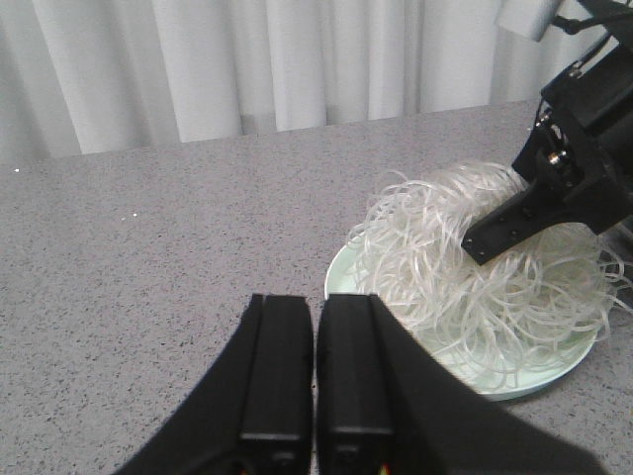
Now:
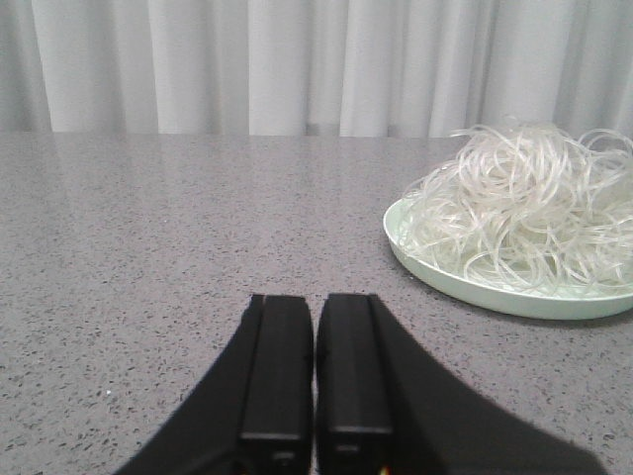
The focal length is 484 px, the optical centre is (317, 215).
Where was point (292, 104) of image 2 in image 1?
[222, 102]
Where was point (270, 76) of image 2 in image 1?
[193, 77]
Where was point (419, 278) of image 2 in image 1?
hidden
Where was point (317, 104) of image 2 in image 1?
[250, 95]
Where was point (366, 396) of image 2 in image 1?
on the gripper
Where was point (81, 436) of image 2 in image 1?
out of view
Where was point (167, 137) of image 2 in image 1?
[93, 156]
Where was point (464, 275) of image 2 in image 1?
hidden
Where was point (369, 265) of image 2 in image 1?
hidden
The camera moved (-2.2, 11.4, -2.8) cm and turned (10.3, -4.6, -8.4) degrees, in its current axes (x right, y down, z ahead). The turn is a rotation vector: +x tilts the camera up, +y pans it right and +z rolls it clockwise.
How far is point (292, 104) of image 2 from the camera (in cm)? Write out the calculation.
In image 1: (222, 102)
Lens distortion: small
With the camera's turn undone = (222, 102) rotated by (-10.3, 4.6, 8.4) degrees = (274, 182)
Shift in y = 182 − 104 = 78 px
Pixels from centre = 182 − 215 = -33 px
Depth = (focal length × move down − pixels from centre × move ahead) / shift = (484 × 11.4 − (-33) × (-2.8)) / 78 = (5517.6 − 92.4) / 78 = 5425.2 / 78 = 69.6 cm
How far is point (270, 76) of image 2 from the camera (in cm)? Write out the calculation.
In image 1: (193, 77)
Lens distortion: small
With the camera's turn undone = (193, 77) rotated by (-10.3, 4.6, 8.4) degrees = (251, 156)
Shift in y = 156 − 76 = 80 px
Pixels from centre = 156 − 215 = -59 px
Depth = (focal length × move down − pixels from centre × move ahead) / shift = (484 × 11.4 − (-59) × (-2.8)) / 80 = (5517.6 − 165.2) / 80 = 5352.4 / 80 = 66.9 cm
